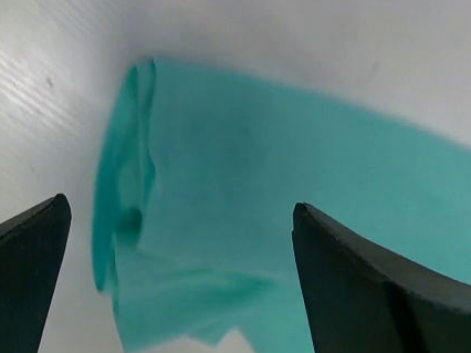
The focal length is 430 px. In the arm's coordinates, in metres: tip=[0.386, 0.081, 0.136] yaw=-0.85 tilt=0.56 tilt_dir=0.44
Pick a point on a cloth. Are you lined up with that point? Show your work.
Cloth: pixel (213, 153)
Spot straight below the gripper: (153, 119)
Offset right in the image ≈ 0.038 m
Offset up in the image ≈ -0.024 m
Image right, in the arm's axes = (cos(yaw), sin(yaw)) = (cos(-0.85), sin(-0.85)) = (0.660, -0.751)
Image up, in the arm's axes = (-sin(yaw), cos(yaw)) = (0.751, 0.660)
Move = offset right * image right + offset up * image up = 0.038 * (0.660, -0.751) + (-0.024) * (0.751, 0.660) = (0.007, -0.044) m
New position = tip + move = (0.386, 0.081) + (0.007, -0.044) = (0.393, 0.037) m
Length of the move = sqrt(0.007^2 + (-0.044)^2) = 0.045 m
Lined up (within 0.02 m)? 0.045 >= 0.02, so no
